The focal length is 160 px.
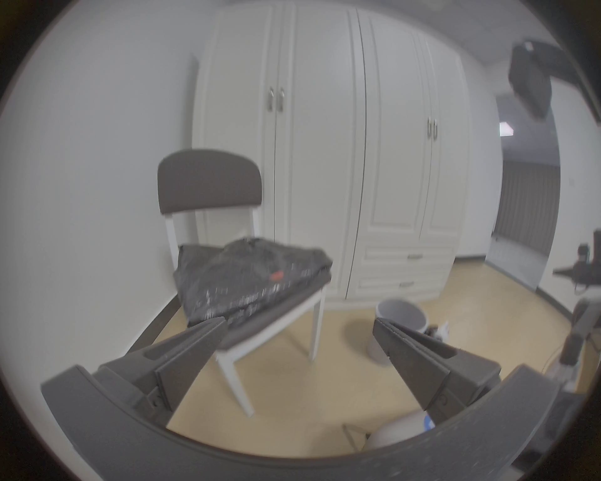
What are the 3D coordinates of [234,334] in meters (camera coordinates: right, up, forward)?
(-0.113, -0.160, 0.241)

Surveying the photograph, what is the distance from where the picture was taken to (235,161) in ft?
1.772

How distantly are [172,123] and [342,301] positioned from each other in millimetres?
1394

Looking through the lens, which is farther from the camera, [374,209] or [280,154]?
[374,209]

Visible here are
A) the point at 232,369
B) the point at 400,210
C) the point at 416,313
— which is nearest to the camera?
the point at 232,369

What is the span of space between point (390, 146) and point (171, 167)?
0.877m

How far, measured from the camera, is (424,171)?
2.208 ft

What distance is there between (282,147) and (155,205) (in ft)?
2.287

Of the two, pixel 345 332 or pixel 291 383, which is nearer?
pixel 291 383

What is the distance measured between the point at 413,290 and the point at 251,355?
102.1cm

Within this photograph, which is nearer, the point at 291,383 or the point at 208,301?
the point at 208,301

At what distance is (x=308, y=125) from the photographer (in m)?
0.603

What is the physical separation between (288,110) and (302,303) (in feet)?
2.414

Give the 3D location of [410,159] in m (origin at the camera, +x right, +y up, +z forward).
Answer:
(0.547, 0.403, 0.653)

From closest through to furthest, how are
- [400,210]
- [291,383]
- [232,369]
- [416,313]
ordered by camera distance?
[232,369] < [291,383] < [416,313] < [400,210]

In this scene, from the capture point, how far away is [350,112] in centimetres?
58.4

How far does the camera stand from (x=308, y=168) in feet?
2.185

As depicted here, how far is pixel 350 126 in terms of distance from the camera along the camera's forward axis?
1.984 feet

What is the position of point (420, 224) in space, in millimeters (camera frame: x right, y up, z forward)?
(662, 92, 765)

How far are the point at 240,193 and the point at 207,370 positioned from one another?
2.430ft

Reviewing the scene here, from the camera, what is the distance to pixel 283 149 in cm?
63.4

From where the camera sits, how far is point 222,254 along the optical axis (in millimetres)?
514

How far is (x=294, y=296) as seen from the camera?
0.349 meters
